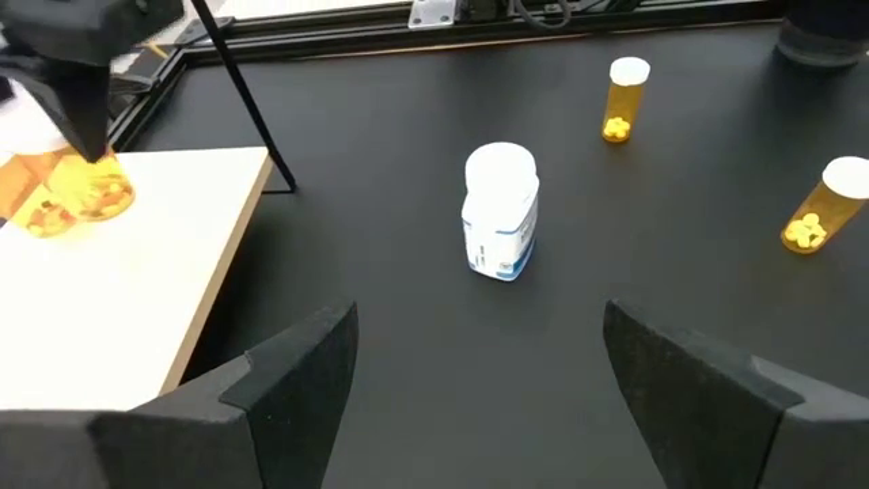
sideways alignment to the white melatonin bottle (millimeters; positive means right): +26
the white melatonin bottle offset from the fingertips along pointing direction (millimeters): 149
